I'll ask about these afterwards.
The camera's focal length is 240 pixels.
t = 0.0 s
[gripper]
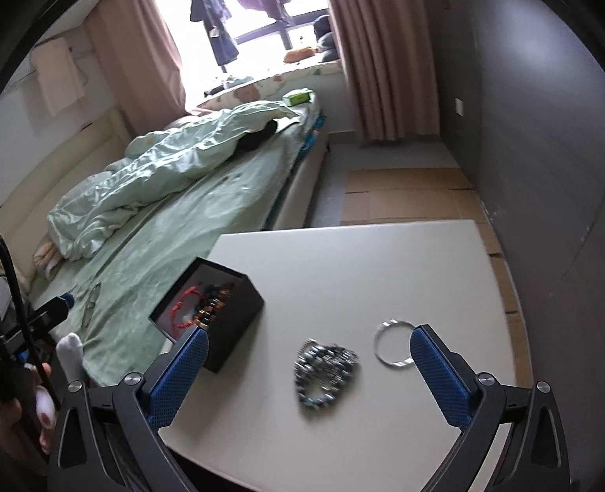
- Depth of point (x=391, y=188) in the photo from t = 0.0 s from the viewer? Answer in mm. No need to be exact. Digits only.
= 1135
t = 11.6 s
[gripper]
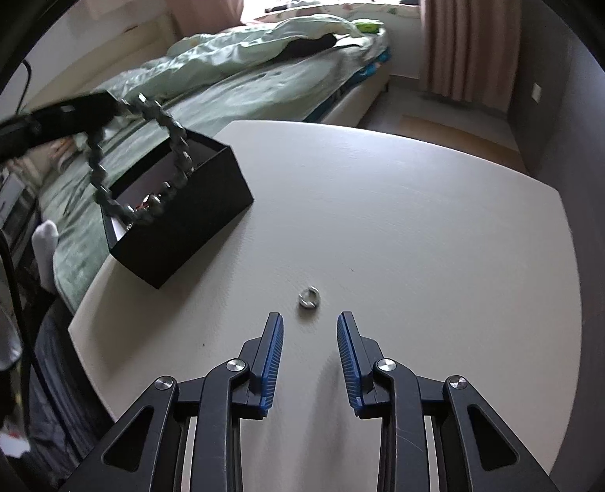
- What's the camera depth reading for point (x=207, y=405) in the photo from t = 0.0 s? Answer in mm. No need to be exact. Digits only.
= 212
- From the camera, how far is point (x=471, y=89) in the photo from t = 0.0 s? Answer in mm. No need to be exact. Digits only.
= 703
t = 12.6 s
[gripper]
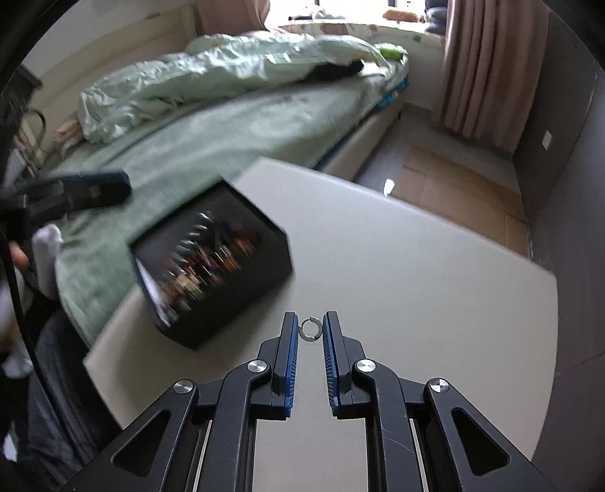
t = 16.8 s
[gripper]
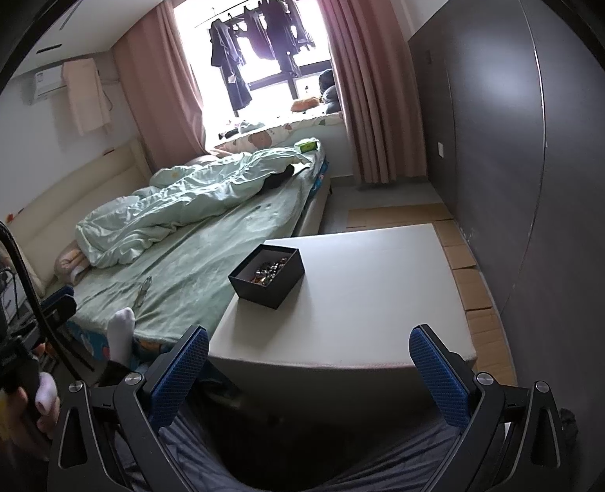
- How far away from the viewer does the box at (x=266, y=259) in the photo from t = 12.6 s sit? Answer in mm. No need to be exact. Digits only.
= 175
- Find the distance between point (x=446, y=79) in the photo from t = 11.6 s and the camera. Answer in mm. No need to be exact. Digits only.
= 960
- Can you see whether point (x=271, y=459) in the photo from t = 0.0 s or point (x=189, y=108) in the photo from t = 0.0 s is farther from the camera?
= point (x=189, y=108) in the photo from t = 0.0 s
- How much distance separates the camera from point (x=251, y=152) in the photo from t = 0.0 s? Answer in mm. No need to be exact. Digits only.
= 757
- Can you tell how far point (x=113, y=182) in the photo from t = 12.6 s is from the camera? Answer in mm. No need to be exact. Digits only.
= 97
